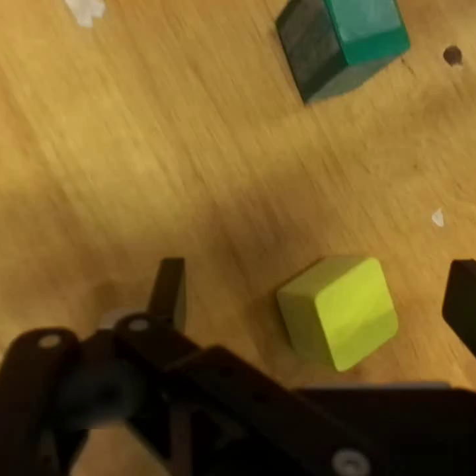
Q1. Teleop here, how wide is the yellow cube @ column 334, row 301 so I can set the jaws?
A1. Probably around 4.2 cm.

Q2. How much distance lies between the yellow cube @ column 334, row 301 and the green block @ column 344, row 35, point to point?
A2. I'd say 9.2 cm.

Q3. How much distance separates the camera from the yellow cube @ column 334, row 301?
A3. Looks like 16.4 cm.

